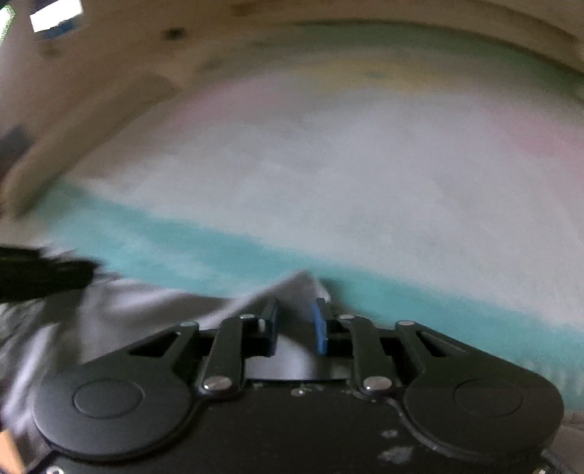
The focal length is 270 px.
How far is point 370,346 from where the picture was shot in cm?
7.5

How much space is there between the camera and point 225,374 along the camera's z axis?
0.06m

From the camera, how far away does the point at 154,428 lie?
0.04 metres

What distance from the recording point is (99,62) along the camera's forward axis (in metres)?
0.56

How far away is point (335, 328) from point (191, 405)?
6.3 cm

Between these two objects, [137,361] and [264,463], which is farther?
[137,361]

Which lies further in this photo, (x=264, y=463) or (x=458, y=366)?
(x=458, y=366)

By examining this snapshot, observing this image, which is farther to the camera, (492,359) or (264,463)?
(492,359)

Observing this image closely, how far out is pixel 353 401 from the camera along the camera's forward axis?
0.172 feet

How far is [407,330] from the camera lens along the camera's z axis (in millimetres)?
83

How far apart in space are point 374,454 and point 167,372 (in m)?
0.05

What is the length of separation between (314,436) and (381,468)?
0.048ft

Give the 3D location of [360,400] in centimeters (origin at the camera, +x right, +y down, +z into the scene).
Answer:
(1.5, 3.5, 5.3)

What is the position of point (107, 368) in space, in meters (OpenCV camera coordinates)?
(-0.049, 0.033, 0.053)

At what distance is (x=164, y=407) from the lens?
1.77 inches

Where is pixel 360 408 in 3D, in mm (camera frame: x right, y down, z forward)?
(14, 35, 50)

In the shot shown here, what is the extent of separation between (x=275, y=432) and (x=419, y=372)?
0.132ft

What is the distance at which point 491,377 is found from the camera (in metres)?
0.05

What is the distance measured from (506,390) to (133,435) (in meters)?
0.08

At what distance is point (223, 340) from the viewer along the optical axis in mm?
77
